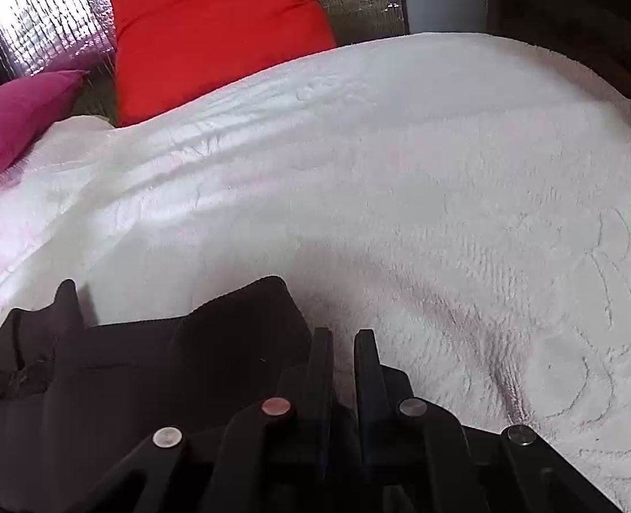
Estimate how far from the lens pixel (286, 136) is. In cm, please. About 28.8 cm from the camera.
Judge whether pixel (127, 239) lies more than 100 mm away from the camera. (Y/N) Y
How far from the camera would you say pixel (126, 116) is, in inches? Close to 19.7 in.
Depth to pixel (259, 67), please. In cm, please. Pixel (259, 67) sits about 47.1 cm away.
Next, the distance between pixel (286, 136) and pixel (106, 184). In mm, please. I get 220 mm.
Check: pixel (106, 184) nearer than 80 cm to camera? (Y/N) Y
